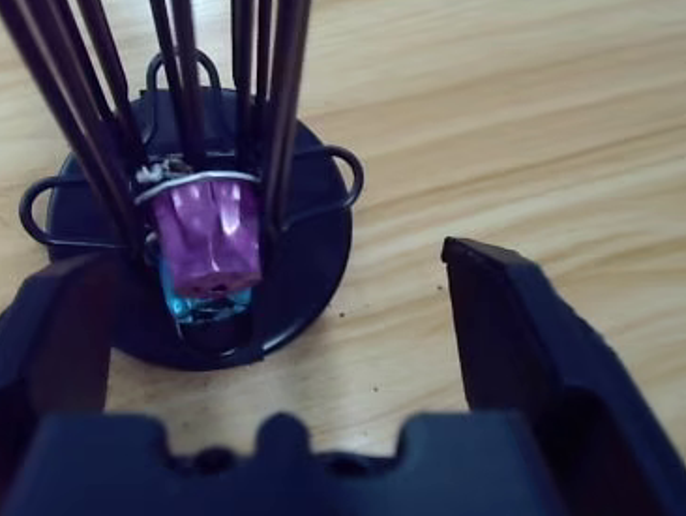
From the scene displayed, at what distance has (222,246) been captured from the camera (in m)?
0.136

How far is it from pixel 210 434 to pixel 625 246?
178 mm

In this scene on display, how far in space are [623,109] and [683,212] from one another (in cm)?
5.1

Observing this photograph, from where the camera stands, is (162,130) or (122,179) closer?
(122,179)

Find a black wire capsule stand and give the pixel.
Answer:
[210,237]

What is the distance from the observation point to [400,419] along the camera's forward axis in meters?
0.197

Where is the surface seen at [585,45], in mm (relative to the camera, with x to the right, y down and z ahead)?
(109, -95, 270)

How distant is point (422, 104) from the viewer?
24.4cm

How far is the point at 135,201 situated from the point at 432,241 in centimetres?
12.2

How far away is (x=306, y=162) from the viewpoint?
0.697ft

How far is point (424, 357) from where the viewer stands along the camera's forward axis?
207mm

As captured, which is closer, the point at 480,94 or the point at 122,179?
the point at 122,179

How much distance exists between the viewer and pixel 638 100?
0.867 ft

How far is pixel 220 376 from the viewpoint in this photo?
7.49 inches

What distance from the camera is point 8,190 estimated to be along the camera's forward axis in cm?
19.8

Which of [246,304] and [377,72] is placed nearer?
[246,304]

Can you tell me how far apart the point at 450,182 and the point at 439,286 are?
1.76 inches

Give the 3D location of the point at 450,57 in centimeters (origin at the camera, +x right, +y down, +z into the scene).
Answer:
(4.6, -8.8, 25.5)
